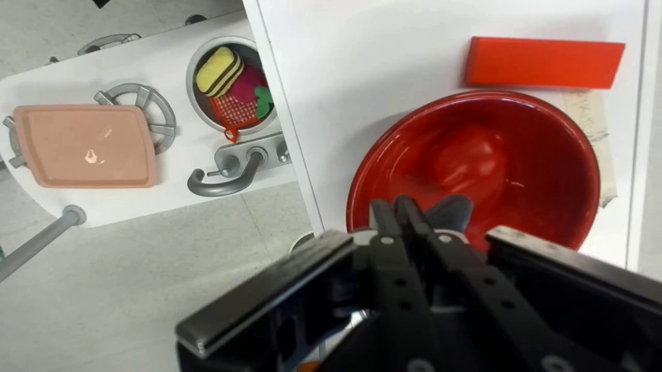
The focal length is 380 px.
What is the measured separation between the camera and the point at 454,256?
4.57 inches

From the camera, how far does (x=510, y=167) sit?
27.4 cm

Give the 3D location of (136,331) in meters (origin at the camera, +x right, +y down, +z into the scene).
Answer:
(-0.716, 0.542, 1.405)

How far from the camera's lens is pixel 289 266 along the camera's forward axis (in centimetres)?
11.2

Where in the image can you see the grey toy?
[450, 212]

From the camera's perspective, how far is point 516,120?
0.765 ft

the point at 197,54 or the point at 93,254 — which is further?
the point at 93,254

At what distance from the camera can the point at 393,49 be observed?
0.825 feet

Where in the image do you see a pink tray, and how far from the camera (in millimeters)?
[85,144], 644 millimeters

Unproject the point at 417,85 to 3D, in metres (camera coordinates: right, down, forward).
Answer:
(0.060, -0.069, 0.261)

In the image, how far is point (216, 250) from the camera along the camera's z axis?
125.6 cm

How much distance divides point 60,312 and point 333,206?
1.52 metres

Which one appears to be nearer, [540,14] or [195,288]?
[540,14]

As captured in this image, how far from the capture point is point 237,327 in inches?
3.45

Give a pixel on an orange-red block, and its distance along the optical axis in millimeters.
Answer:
[545, 62], 240 millimeters

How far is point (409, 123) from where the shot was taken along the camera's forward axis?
0.22m

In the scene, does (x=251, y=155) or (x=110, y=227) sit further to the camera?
(x=110, y=227)

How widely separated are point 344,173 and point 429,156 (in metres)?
0.06

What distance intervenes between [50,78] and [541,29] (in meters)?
0.72

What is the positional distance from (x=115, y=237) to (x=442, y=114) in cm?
129.0
